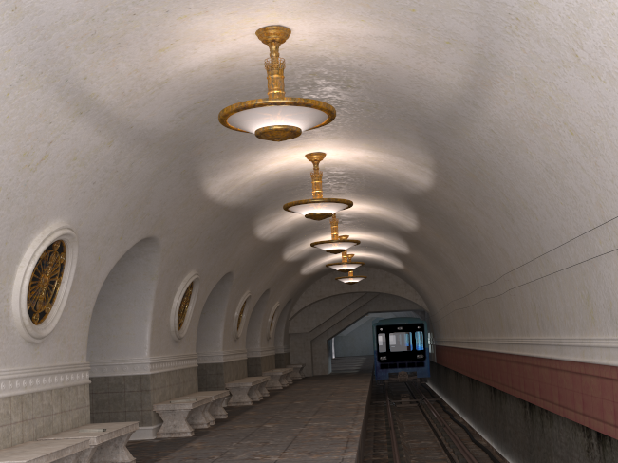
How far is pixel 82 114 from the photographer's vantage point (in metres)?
7.37

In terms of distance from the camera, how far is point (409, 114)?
30.5 ft

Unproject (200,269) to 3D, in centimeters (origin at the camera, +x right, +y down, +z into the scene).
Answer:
(-190, 68, 1482)

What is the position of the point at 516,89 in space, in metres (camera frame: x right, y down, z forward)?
(1.67, -1.13, 6.80)

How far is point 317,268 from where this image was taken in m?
27.7

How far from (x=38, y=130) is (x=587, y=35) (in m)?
4.32

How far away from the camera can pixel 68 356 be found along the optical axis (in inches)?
370

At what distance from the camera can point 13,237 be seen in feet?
24.9

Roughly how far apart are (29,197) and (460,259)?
10.0 metres

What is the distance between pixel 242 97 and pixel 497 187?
310 cm

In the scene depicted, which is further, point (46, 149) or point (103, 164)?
point (103, 164)

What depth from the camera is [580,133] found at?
6398 millimetres

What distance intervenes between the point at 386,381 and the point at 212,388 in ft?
54.1

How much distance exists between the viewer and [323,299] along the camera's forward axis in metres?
31.8

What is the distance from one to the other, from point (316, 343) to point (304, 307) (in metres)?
2.52

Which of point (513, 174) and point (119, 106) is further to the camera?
point (513, 174)

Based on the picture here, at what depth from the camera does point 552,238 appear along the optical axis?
8836 millimetres

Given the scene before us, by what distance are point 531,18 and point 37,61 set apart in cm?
348

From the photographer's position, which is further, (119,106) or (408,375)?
(408,375)

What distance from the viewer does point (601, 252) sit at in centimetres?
735

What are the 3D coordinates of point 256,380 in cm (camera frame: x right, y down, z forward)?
(-120, 345, 1927)

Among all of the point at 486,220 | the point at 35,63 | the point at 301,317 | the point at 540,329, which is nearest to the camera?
the point at 35,63

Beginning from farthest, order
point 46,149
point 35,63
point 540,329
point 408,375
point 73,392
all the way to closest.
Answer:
point 408,375
point 540,329
point 73,392
point 46,149
point 35,63
